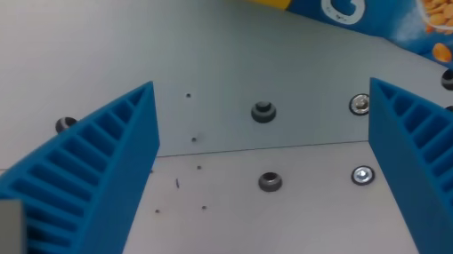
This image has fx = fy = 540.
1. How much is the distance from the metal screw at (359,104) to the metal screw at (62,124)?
8.4 inches
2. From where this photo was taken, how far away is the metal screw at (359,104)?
15.2 inches
